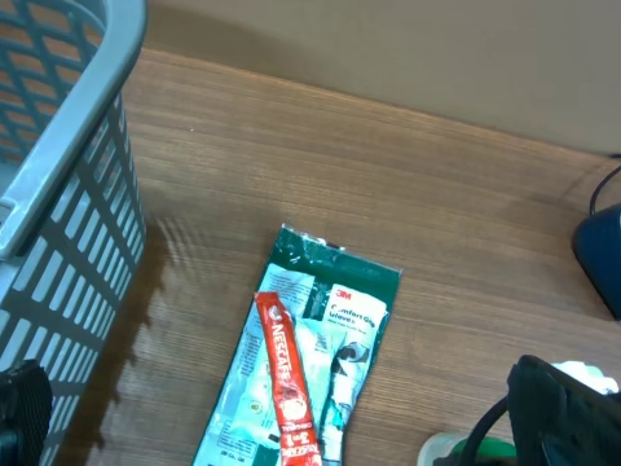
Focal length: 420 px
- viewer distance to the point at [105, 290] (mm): 309
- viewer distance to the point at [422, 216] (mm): 500
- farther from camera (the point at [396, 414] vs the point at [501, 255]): point at [501, 255]
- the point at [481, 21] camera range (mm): 440
